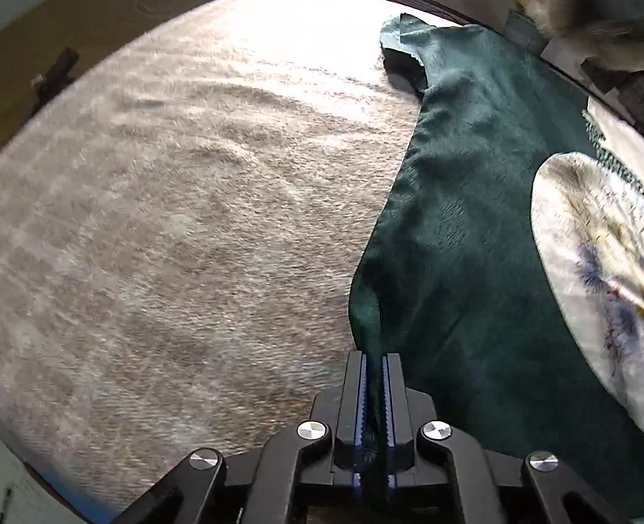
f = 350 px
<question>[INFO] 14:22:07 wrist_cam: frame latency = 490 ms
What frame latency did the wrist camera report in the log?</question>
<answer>The log reports a frame latency of 490 ms.</answer>
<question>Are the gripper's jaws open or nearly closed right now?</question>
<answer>Nearly closed</answer>
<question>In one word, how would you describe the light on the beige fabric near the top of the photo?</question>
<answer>Bright</answer>
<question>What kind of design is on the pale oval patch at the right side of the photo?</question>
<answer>A floral-looking print</answer>
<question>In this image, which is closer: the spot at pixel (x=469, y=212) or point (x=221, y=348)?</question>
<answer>point (x=221, y=348)</answer>
